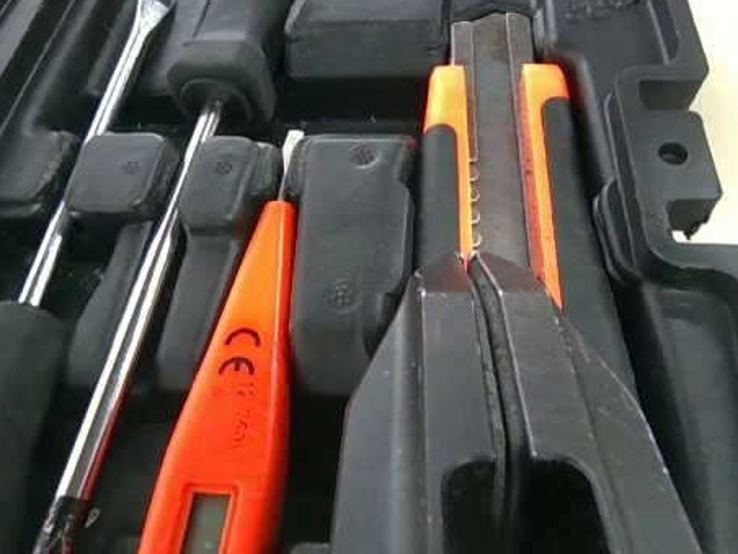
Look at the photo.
The spot at (466, 259) is at a depth of 0.10 m.
The utility knife at (500, 157) lies at roughly 0.12 m from the camera.
Comparing the spot at (469, 13) and the spot at (691, 164), the smaller distance from the camera belongs to the spot at (691, 164).
The distance from the camera to the spot at (123, 518) is 0.10 m.
The 3D distance between the spot at (144, 507) and the utility knife at (500, 157) comes to 0.08 m.
From where the picture was taken, the spot at (106, 48) is about 0.15 m away.
